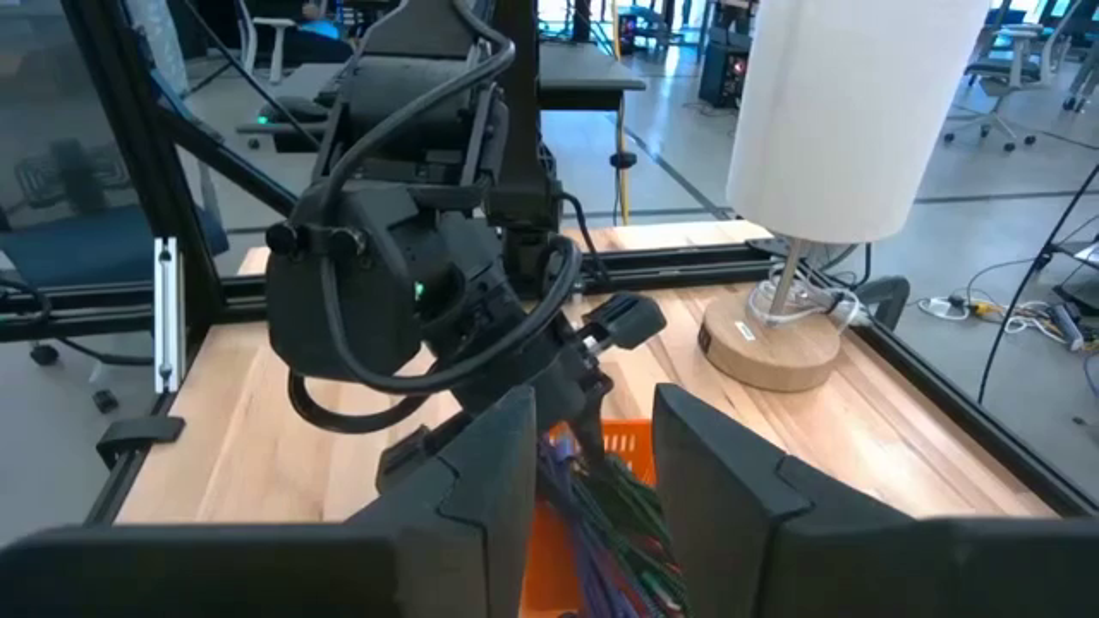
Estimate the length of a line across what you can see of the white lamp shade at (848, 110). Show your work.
Real size ≈ 14.8 cm
Edge pixels: (745, 92), (939, 127)
Apparent size = √((939 − 745)² + (127 − 92)²) = 197 px
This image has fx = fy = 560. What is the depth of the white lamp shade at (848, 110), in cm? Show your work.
Distance from the camera = focal length × real size ÷ apparent size = 560 × 14.8 ÷ 197 = 42.1 cm
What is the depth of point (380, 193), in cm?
22.0
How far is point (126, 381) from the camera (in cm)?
171.4
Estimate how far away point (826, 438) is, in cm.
50.4
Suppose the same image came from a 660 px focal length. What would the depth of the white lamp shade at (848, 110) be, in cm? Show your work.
Distance from the camera = focal length × real size ÷ apparent size = 660 × 14.8 ÷ 197 = 49.6 cm
